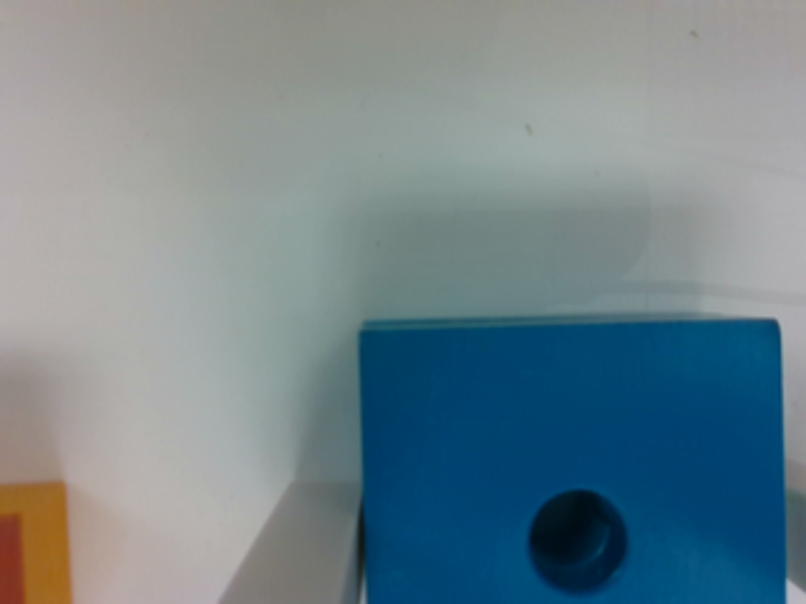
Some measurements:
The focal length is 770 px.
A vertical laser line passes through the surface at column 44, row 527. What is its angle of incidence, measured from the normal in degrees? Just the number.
89
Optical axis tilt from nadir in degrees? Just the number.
4
